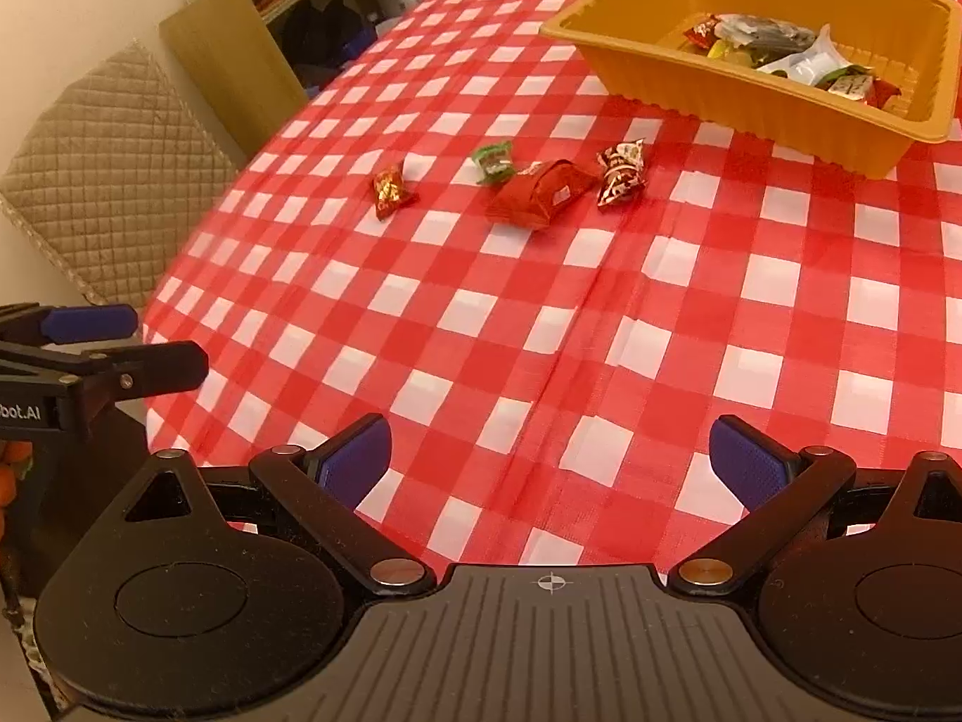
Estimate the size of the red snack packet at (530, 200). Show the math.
Actual span ≈ 5.5 cm
Endpoints: (506, 222), (574, 163)
Span in the image = √((574 - 506)² + (222 - 163)²) = 90 px
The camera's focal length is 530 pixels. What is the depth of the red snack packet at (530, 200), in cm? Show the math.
Distance = focal length · actual span / span in the image = 530 · 5.5 / 90 = 32.4 cm
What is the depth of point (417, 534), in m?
0.222
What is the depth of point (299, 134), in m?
0.497
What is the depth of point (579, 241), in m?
0.301
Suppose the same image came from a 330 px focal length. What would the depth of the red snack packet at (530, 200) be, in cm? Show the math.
Distance = focal length · actual span / span in the image = 330 · 5.5 / 90 = 20.2 cm
